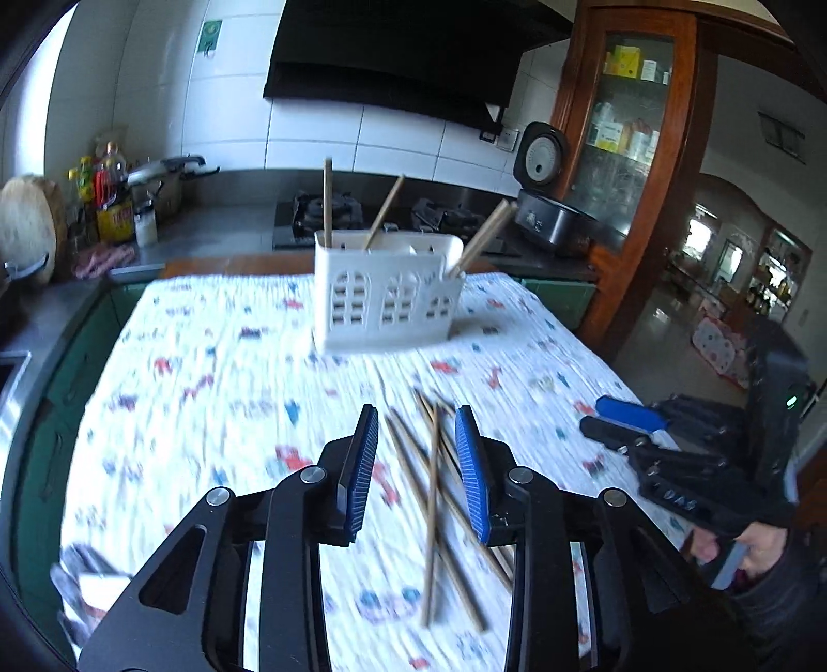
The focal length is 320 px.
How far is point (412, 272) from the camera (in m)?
0.368
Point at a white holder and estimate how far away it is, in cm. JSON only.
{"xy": [388, 290], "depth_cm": 37.0}
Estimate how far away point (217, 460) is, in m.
0.240
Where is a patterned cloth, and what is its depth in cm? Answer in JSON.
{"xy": [217, 362], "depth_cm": 34.0}
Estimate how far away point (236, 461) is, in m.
0.246
